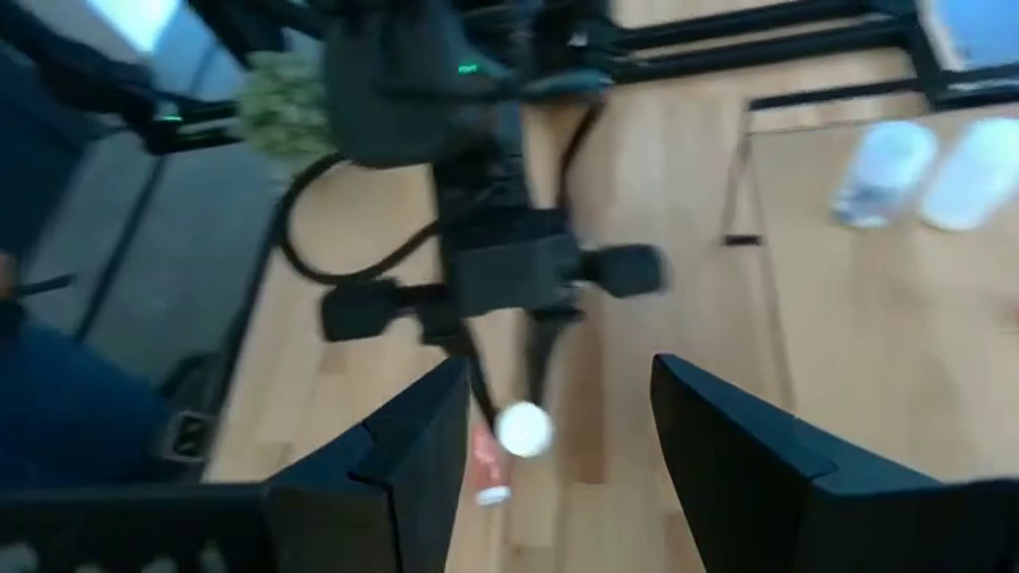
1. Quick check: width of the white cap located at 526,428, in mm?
approximately 28 millimeters
